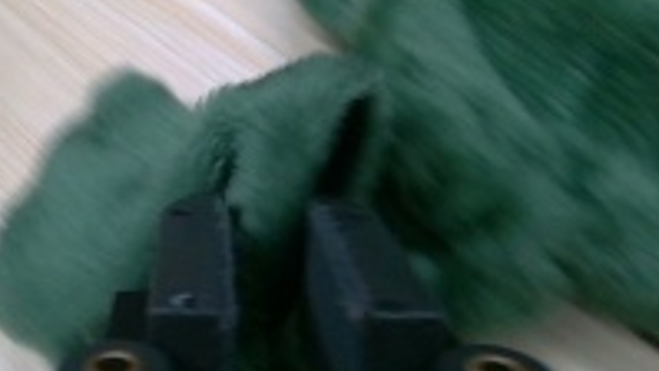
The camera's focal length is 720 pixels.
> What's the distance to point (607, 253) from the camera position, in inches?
5.7
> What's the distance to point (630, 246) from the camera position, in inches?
5.7
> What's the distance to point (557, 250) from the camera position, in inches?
5.6
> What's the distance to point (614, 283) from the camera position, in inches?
5.7
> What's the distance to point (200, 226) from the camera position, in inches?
3.5
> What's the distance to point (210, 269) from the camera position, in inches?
3.1
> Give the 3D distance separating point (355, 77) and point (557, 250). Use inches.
2.2
